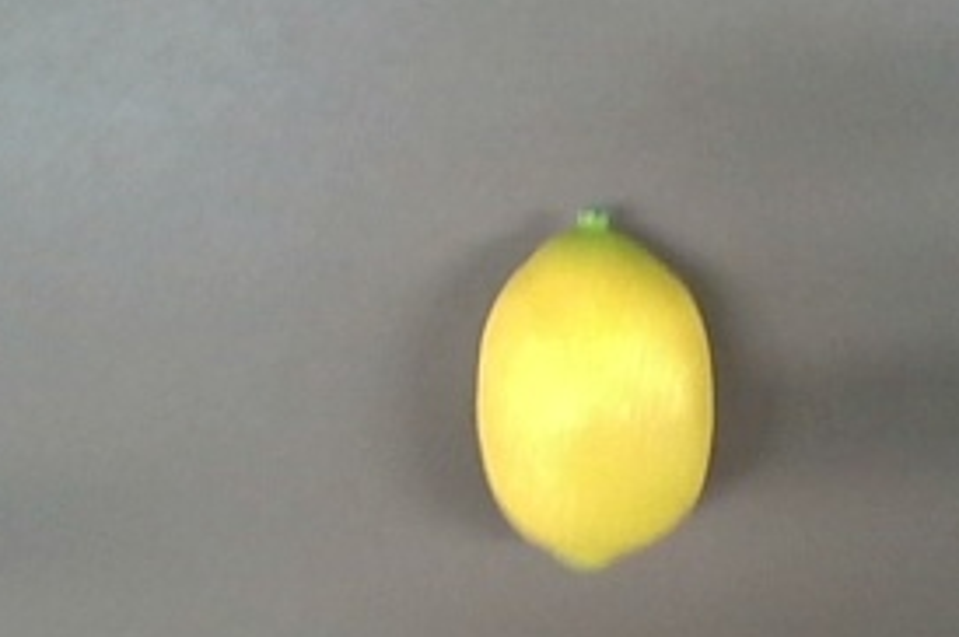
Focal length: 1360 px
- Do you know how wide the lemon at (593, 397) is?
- 6.0 centimetres.
